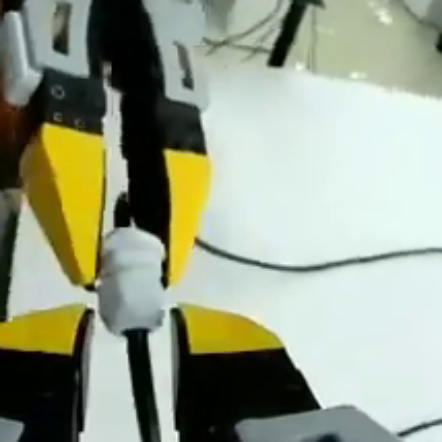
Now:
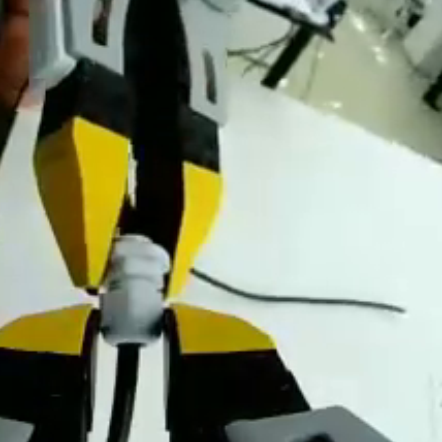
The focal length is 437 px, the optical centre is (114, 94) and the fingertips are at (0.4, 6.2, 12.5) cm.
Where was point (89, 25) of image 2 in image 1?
[49, 37]
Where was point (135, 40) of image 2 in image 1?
[101, 43]
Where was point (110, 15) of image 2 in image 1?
[70, 24]
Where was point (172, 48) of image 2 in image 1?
[141, 45]
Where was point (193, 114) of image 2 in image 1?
[170, 103]
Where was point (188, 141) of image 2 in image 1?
[170, 130]
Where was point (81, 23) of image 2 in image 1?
[41, 36]
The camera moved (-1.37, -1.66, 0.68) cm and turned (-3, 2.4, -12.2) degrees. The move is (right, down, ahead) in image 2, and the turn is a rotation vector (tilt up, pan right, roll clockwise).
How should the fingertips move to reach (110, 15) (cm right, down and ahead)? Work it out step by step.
In image 1: (70, 24)
Lens distortion: small
Corrected for the turn = (70, 24) rotated by (3, -2.4, 12.2) degrees = (70, -10)
Disparity in x = 70 - 110 = -40 px
Pixels from centre = 70 - 114 = -44 px
Depth = (focal length * move right - pixels from centre * move ahead) / disparity = (437 * (-1.37) - (-44) * 0.68) / (-40) = (-598.69 - (-29.92)) / (-40) = -568.77 / (-40) = 14.2 cm
Right of the camera = (x - centre x) * depth / focal length = (110 - 114) * 14.2 / 437 = -0.1 cm
Down from the camera = (y - centre y) * depth / focal length = (15 - 94) * 14.2 / 437 = -2.6 cm
Offset = (right, down, depth) - fingertips = (-0.1, -2.6, 14.2) - (0.4, 6.2, 12.5) = (-0.5, -8.8, 1.7) cm
If I closed now, would that point be between the fingertips? no
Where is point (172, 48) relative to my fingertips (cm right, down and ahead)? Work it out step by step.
In image 1: (141, 45)
Lens distortion: small
Corrected for the turn = (141, 45) rotated by (3, -2.4, 12.2) degrees = (135, 27)
Disparity in x = 135 - 172 = -37 px
Pixels from centre = 135 - 114 = 21 px
Depth = (focal length * move right - pixels from centre * move ahead) / disparity = (437 * (-1.37) - 21 * 0.68) / (-37) = (-598.69 - 14.28) / (-37) = -612.97 / (-37) = 16.6 cm
Right of the camera = (x - centre x) * depth / focal length = (172 - 114) * 16.6 / 437 = 2.2 cm
Down from the camera = (y - centre y) * depth / focal length = (48 - 94) * 16.6 / 437 = -1.7 cm
Offset = (right, down, depth) - fingertips = (2.2, -1.7, 16.6) - (0.4, 6.2, 12.5) = (1.8, -7.9, 4.1) cm
If I closed now, would that point be between the fingertips? no
